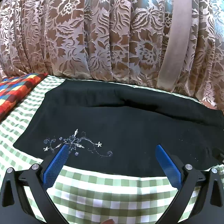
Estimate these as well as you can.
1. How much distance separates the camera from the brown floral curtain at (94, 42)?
358 mm.
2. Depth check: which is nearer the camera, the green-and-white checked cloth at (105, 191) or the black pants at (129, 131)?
The green-and-white checked cloth.
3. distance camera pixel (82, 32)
318 mm.
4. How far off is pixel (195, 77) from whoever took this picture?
384 mm.
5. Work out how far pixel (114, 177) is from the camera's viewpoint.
159 mm.
